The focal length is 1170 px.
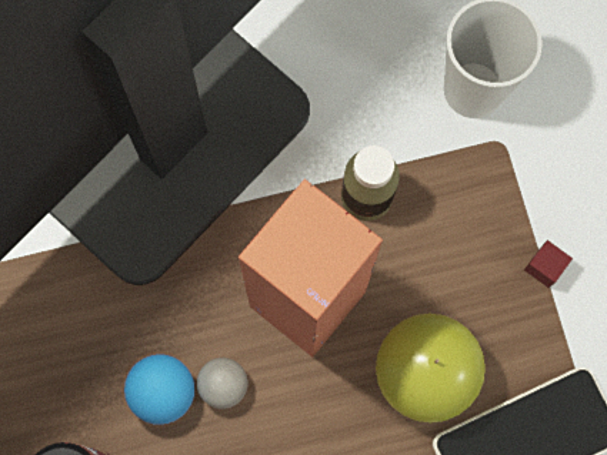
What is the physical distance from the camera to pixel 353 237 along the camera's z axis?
758 mm

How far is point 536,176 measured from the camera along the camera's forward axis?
976 mm

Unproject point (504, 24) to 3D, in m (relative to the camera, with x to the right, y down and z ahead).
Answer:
(0.160, -0.161, 0.924)

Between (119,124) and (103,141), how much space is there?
17 millimetres

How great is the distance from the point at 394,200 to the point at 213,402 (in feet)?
0.742

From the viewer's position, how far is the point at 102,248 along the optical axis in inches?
37.35

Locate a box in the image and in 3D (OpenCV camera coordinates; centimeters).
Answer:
[309, 267], at (0.4, 2.6, 75.3)

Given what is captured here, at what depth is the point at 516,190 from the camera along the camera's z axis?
97.3cm

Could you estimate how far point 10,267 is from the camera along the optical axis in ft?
3.133

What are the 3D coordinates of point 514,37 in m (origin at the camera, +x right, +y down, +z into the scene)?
(0.168, -0.151, 0.929)

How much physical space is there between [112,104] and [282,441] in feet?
0.978

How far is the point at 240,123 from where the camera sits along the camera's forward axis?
974 millimetres

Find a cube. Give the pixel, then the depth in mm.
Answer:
(549, 264), 933 mm

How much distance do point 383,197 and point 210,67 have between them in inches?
7.77

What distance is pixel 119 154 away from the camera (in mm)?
967

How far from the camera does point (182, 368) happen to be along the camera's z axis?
89.6 centimetres
